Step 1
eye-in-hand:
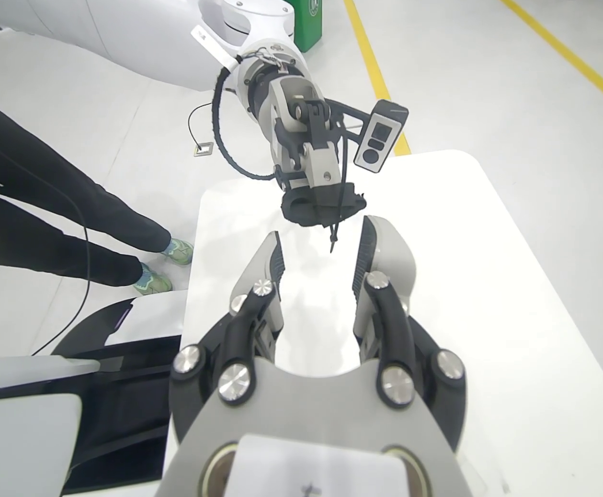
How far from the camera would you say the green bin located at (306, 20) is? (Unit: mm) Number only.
1624
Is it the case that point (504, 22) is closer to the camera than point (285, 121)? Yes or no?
No.
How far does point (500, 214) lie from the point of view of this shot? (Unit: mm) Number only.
370
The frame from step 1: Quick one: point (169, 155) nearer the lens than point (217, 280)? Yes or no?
No.
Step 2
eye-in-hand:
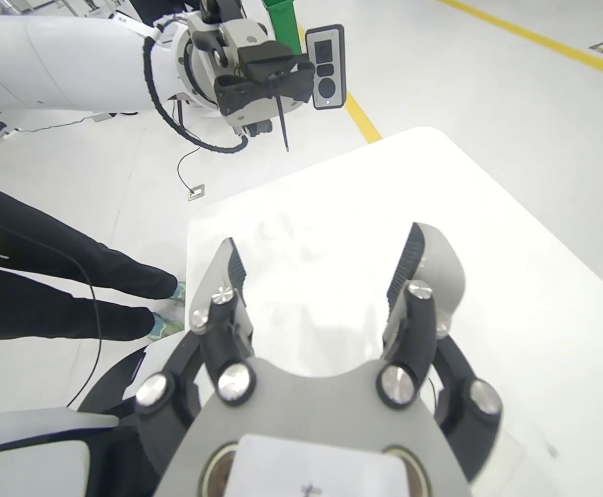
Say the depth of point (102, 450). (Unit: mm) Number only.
515
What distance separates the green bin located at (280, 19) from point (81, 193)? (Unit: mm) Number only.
2290
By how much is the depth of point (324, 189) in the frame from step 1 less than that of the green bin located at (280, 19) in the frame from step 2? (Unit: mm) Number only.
1565
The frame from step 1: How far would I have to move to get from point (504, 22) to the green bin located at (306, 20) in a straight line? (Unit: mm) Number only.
1789
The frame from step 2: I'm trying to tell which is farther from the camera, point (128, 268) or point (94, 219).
point (94, 219)
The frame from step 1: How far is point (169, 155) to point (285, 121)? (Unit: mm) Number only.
1736
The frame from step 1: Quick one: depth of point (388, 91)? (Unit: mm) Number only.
1478
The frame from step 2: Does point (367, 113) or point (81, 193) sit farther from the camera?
point (81, 193)
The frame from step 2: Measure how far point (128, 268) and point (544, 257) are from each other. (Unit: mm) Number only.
1251
